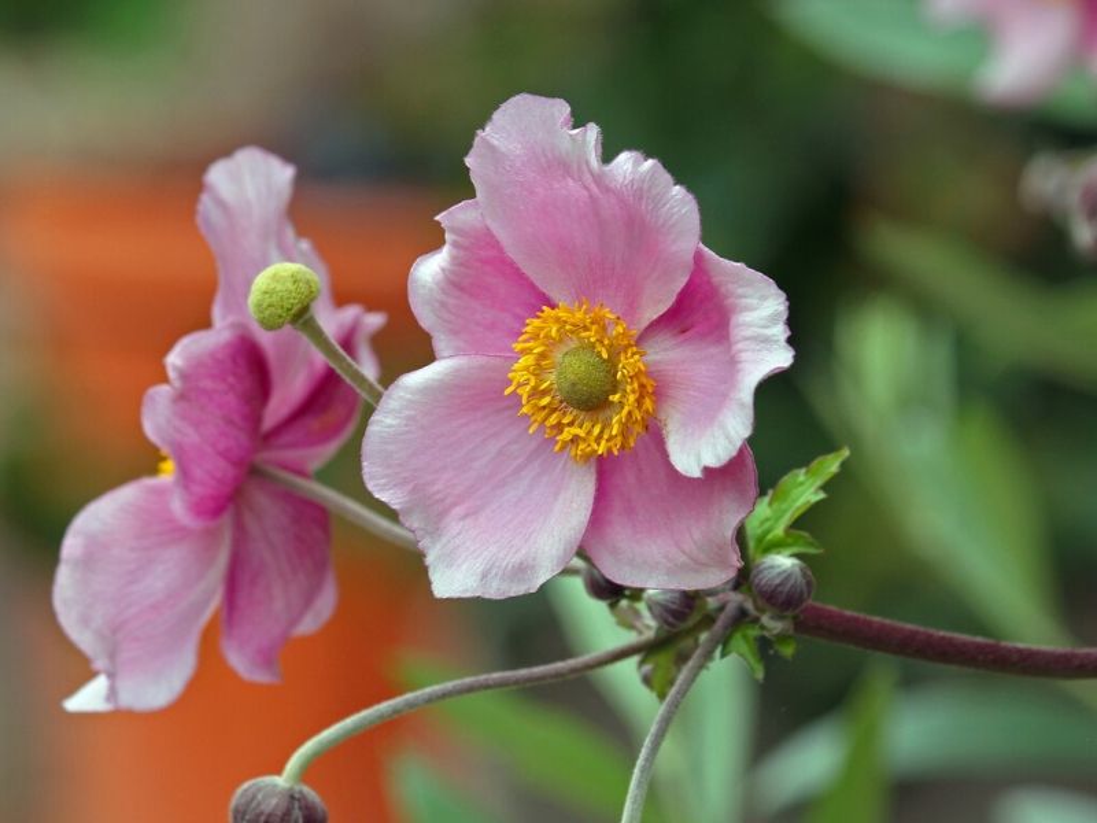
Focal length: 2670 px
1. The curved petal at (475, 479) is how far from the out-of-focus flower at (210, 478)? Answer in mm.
roughly 48mm
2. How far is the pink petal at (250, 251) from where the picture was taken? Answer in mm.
Depth: 359mm.
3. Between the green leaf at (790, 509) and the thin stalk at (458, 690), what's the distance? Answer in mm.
It's about 47mm.
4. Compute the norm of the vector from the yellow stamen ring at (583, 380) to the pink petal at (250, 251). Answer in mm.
Around 52mm.
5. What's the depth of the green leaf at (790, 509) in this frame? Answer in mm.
About 323mm.
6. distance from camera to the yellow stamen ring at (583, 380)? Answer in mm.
339mm from the camera.
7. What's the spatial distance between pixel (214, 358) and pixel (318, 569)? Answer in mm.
Around 32mm.
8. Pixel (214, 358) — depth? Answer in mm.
About 357mm from the camera.
